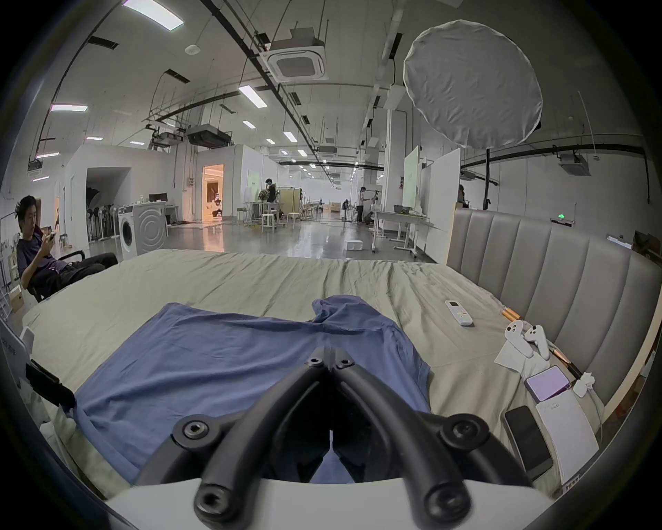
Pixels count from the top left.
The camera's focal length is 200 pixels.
**Distance from the spot at pixel x=366, y=101 to the spot at pixel x=397, y=172, in meters? Leave out the unit.**
2.81

**is the spot at pixel x=317, y=148 further away than 5m from cam**
yep

**Which is the more faraway one, the spot at pixel x=366, y=101 or the spot at pixel x=277, y=394?**
spot at pixel x=366, y=101

